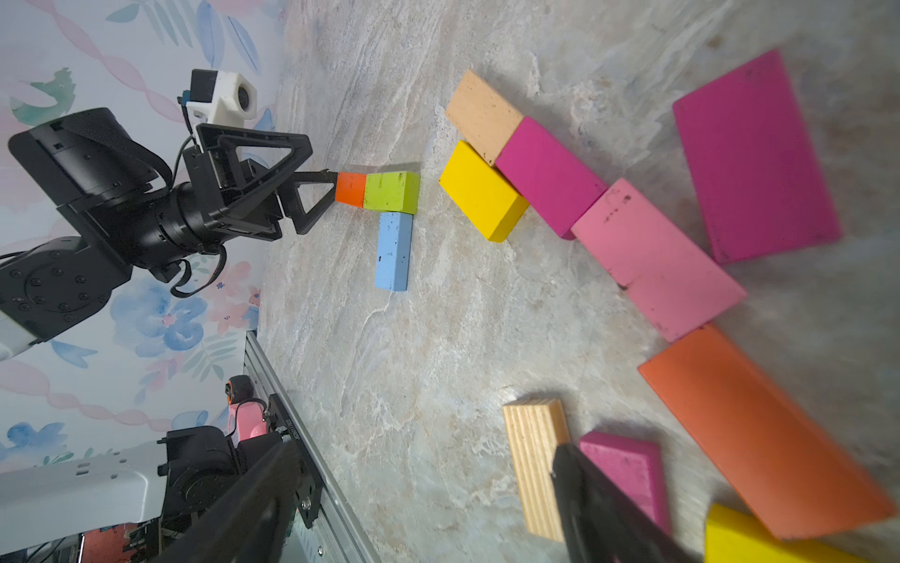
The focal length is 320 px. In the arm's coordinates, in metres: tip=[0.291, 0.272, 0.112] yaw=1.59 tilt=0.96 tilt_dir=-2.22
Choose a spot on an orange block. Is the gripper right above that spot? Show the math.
Orange block: pixel (708, 384)
Spot straight below the gripper: (577, 397)
Gap right in the image ≈ 0.053 m
Gap up in the image ≈ 0.018 m
Image right, in the arm's axes = (cos(yaw), sin(yaw)) = (cos(1.59), sin(1.59)) = (-0.019, 1.000)
Image up, in the arm's axes = (-sin(yaw), cos(yaw)) = (-1.000, -0.019)
Move = gap right × image right + gap up × image up = 0.053 × (-0.019, 1.000) + 0.018 × (-1.000, -0.019) = (-0.019, 0.053) m
Goal = tip + move = (0.291, 0.272) + (-0.019, 0.053) = (0.272, 0.325) m
Distance to move = √((-0.019)² + 0.053²) = 0.056 m
Lined up (within 0.02 m)? 0.056 ≥ 0.02, so no
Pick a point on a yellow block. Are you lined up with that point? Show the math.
Yellow block: pixel (489, 200)
Spot straight below the gripper: (577, 397)
Gap right in the image ≈ -0.042 m
Gap up in the image ≈ 0.103 m
Image right, in the arm's axes = (cos(yaw), sin(yaw)) = (cos(1.59), sin(1.59)) = (-0.019, 1.000)
Image up, in the arm's axes = (-sin(yaw), cos(yaw)) = (-1.000, -0.019)
Move = gap right × image right + gap up × image up = -0.042 × (-0.019, 1.000) + 0.103 × (-1.000, -0.019) = (-0.102, -0.044) m
Goal = tip + move = (0.291, 0.272) + (-0.102, -0.044) = (0.189, 0.228) m
Distance to move = √((-0.102)² + (-0.044)²) = 0.111 m
Lined up (within 0.02 m)? 0.111 ≥ 0.02, so no
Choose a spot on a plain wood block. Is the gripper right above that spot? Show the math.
Plain wood block: pixel (536, 417)
Spot straight below the gripper: (577, 397)
Gap right in the image ≈ -0.016 m
Gap up in the image ≈ -0.011 m
Image right, in the arm's axes = (cos(yaw), sin(yaw)) = (cos(1.59), sin(1.59)) = (-0.019, 1.000)
Image up, in the arm's axes = (-sin(yaw), cos(yaw)) = (-1.000, -0.019)
Move = gap right × image right + gap up × image up = -0.016 × (-0.019, 1.000) + (-0.011) × (-1.000, -0.019) = (0.011, -0.016) m
Goal = tip + move = (0.291, 0.272) + (0.011, -0.016) = (0.302, 0.256) m
Distance to move = √(0.011² + (-0.016)²) = 0.019 m
Lined up (within 0.02 m)? 0.019 < 0.02, so yes
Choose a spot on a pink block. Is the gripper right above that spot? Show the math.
Pink block: pixel (767, 206)
Spot straight below the gripper: (577, 397)
Gap right in the image ≈ 0.070 m
Gap up in the image ≈ 0.075 m
Image right, in the arm's axes = (cos(yaw), sin(yaw)) = (cos(1.59), sin(1.59)) = (-0.019, 1.000)
Image up, in the arm's axes = (-sin(yaw), cos(yaw)) = (-1.000, -0.019)
Move = gap right × image right + gap up × image up = 0.070 × (-0.019, 1.000) + 0.075 × (-1.000, -0.019) = (-0.076, 0.069) m
Goal = tip + move = (0.291, 0.272) + (-0.076, 0.069) = (0.215, 0.341) m
Distance to move = √((-0.076)² + 0.069²) = 0.103 m
Lined up (within 0.02 m)? 0.103 ≥ 0.02, so no
